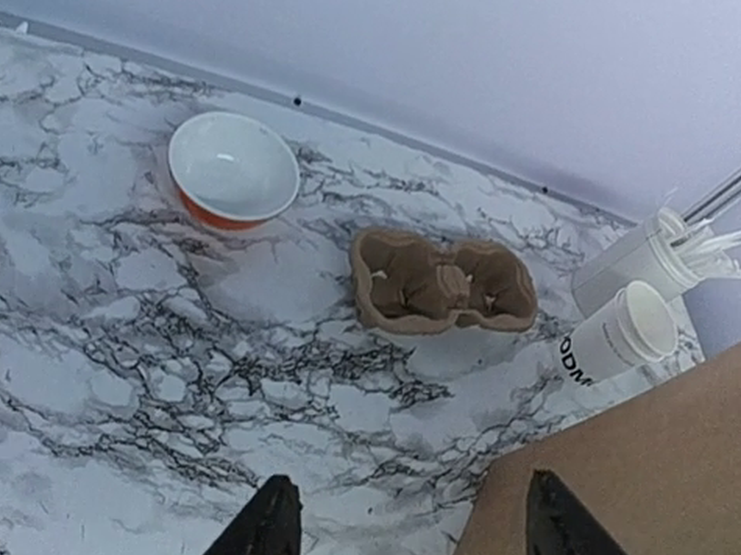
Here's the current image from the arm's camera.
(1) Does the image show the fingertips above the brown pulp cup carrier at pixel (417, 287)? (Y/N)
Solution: N.
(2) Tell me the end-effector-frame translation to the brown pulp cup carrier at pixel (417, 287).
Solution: 0.3 inches right, 7.0 inches down and 14.5 inches forward.
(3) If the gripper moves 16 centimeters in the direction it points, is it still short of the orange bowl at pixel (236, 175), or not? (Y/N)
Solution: Y.
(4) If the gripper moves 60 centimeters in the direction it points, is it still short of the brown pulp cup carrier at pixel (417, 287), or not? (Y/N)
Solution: N.
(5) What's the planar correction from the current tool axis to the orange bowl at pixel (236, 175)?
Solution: 6.2 inches left and 2.5 inches down.
